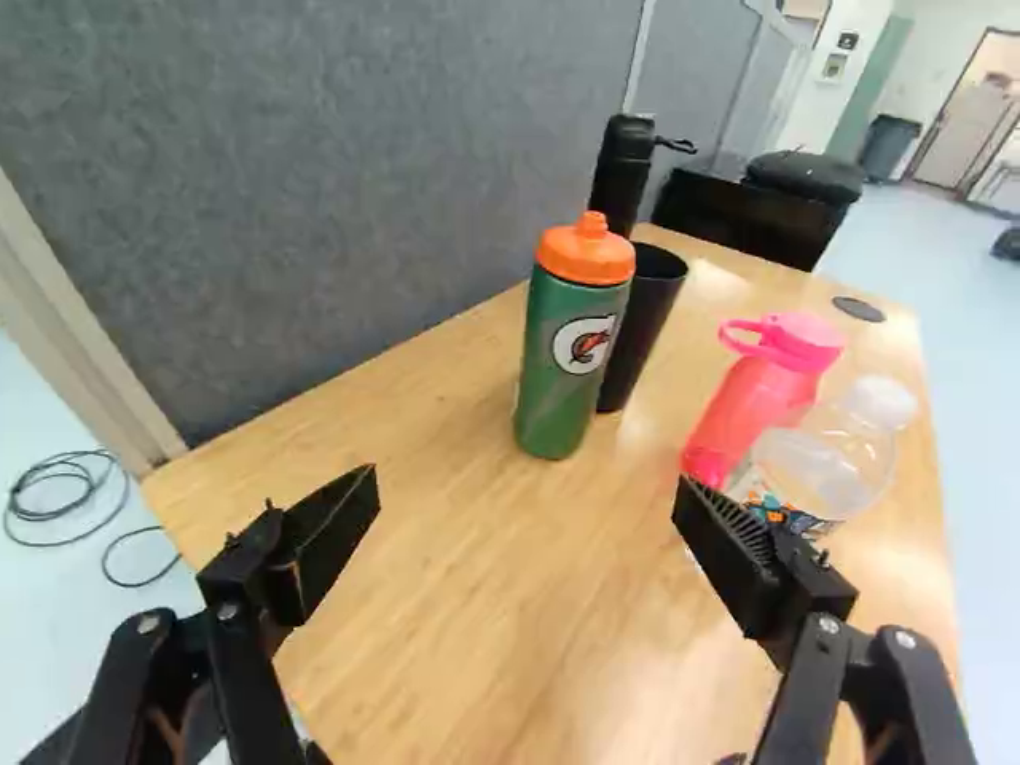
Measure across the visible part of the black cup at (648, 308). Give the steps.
Real span ≈ 16.2 cm
Endpoints: (627, 400), (663, 248)
Apparent span = √((663 - 627)² + (400 - 248)²) = 156 px
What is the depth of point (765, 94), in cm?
149.3
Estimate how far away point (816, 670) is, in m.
0.092
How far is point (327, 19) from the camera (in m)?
0.296
